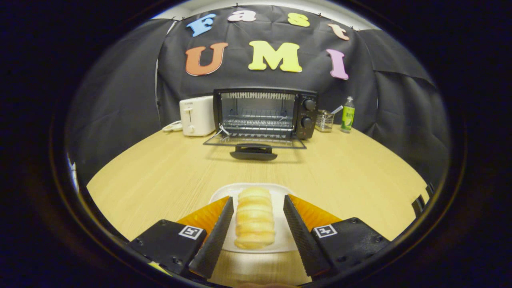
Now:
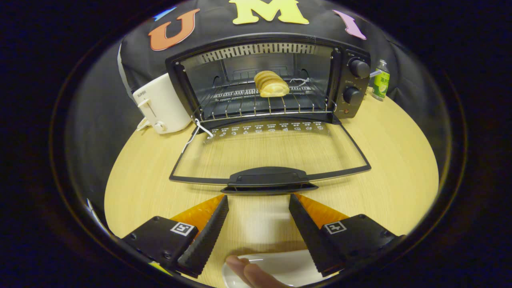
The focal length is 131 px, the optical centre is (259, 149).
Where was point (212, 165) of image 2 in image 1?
[222, 152]
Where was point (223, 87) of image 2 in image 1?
[235, 116]
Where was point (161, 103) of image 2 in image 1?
[199, 113]
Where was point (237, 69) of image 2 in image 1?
[246, 107]
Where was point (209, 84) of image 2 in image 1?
[227, 112]
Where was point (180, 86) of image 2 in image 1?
[217, 108]
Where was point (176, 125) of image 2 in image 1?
[201, 132]
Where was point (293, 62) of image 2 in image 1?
[281, 106]
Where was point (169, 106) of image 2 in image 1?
[202, 118]
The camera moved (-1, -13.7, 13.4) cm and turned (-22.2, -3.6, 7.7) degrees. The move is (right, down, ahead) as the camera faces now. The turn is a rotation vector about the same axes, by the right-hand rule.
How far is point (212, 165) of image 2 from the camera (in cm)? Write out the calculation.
Same point in image 1: (222, 152)
Lens distortion: small
Corrected for the turn = (222, 152) rotated by (22.2, 3.6, -7.7) degrees = (226, 104)
Disparity in y = 104 - 165 = -61 px
Pixels from centre = 104 - 149 = -45 px
Depth = (focal length * move down - pixels from centre * move ahead) / disparity = (131 * (-13.7) - (-45) * 13.4) / (-61) = (-1794.7 - (-603)) / (-61) = -1191.7 / (-61) = 19.5 cm
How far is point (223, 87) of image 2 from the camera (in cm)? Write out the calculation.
Same point in image 1: (235, 116)
Lens distortion: too large to triangulate
Depth ~ 29.3 cm
